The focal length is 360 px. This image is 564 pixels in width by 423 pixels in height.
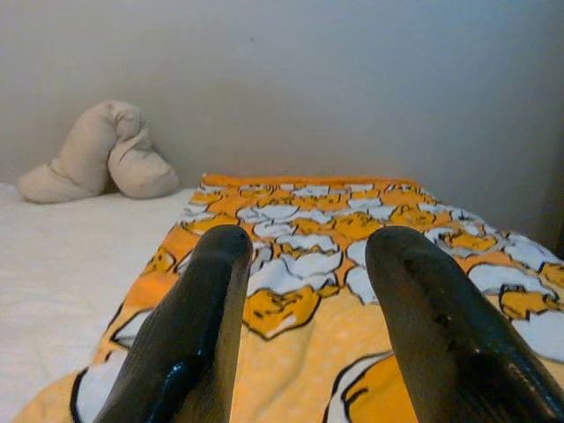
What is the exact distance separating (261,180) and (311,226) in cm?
44.6

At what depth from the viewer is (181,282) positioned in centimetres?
7.3

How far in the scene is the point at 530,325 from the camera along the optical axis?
469 millimetres

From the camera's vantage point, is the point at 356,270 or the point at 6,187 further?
the point at 6,187

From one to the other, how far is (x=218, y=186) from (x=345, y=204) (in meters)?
0.44

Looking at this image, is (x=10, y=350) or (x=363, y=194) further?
(x=363, y=194)

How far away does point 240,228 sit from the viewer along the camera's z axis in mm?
104

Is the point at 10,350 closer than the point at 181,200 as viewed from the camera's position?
Yes

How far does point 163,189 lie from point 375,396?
92.0 centimetres

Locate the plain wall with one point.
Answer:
[353,80]

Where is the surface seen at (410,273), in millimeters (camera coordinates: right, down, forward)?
(28, 14, 79)

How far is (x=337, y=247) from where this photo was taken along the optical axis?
72.9cm

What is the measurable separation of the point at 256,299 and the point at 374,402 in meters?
0.23

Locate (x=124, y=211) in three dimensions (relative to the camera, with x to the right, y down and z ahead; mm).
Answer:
(-434, 7, 979)

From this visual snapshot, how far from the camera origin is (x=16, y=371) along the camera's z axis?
41.7 cm

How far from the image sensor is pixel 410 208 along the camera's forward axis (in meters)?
0.96

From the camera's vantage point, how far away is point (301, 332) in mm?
454

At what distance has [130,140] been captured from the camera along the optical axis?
1101 millimetres
